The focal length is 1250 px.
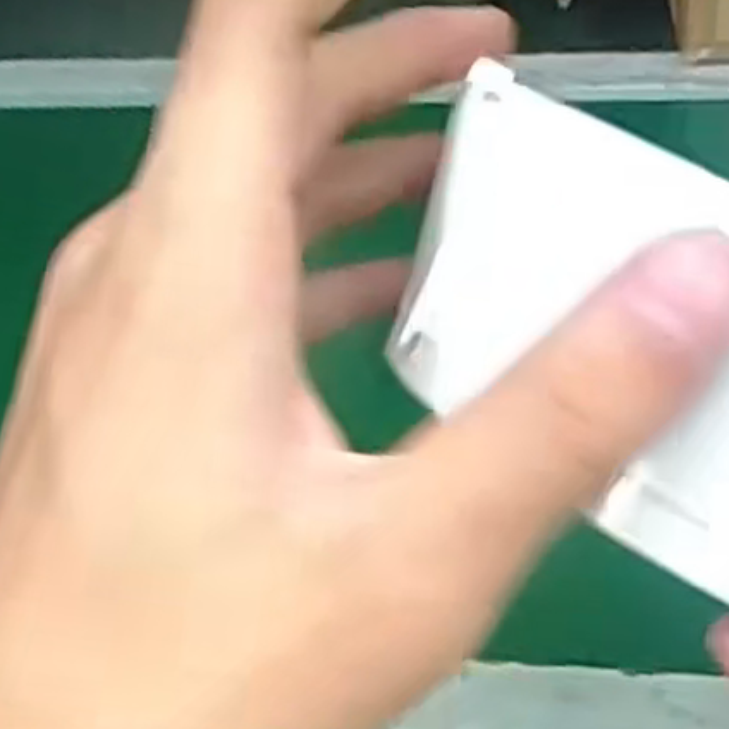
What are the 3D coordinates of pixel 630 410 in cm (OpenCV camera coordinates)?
(3.2, 0.5, 15.0)

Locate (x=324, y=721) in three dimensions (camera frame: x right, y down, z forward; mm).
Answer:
(-4, 43, 158)

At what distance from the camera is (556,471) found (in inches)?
5.92

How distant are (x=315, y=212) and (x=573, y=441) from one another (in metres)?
0.10

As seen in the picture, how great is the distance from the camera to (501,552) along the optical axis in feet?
0.51

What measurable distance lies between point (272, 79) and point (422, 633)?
3.04 inches

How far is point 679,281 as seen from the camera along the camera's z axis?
0.15 meters

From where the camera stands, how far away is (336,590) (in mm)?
157

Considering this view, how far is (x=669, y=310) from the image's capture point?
0.15 m

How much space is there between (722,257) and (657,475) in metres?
0.04

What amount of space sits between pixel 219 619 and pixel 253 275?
0.144 feet

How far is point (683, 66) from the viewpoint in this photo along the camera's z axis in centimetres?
71.1

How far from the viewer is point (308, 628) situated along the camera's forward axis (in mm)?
157

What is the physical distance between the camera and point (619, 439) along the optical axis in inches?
5.96

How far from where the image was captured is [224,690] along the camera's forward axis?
6.19 inches

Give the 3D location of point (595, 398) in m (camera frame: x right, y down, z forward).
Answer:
(0.028, 0.004, 0.149)
